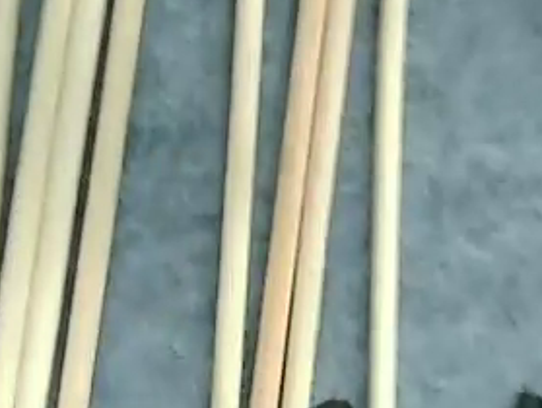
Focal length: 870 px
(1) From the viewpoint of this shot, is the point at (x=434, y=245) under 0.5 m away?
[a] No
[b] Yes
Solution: [b] Yes
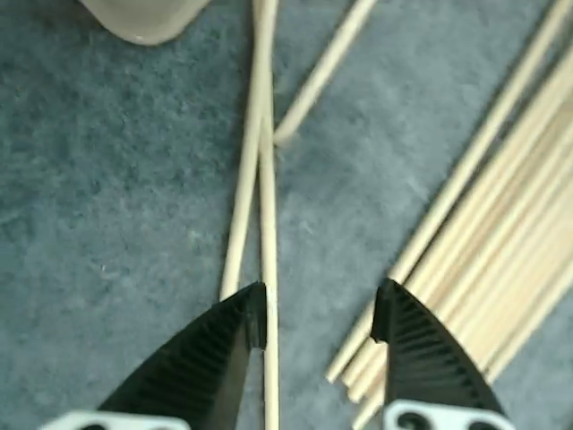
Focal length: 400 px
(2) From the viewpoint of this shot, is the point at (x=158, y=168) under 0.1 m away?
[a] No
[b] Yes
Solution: [a] No
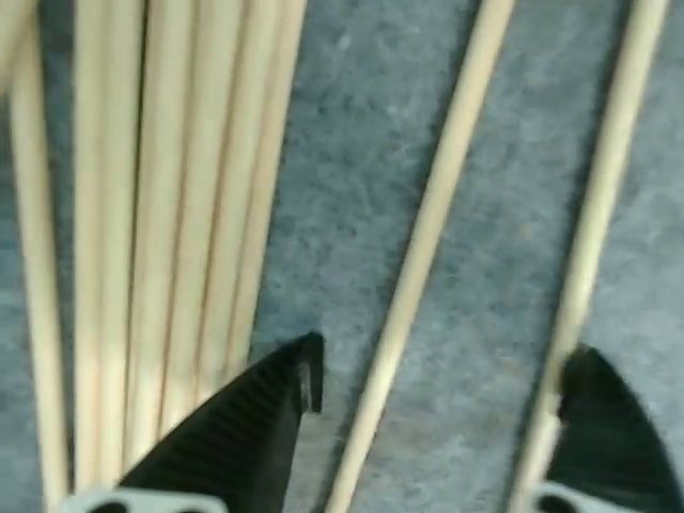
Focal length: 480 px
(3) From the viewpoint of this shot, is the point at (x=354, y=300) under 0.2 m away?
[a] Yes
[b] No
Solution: [a] Yes
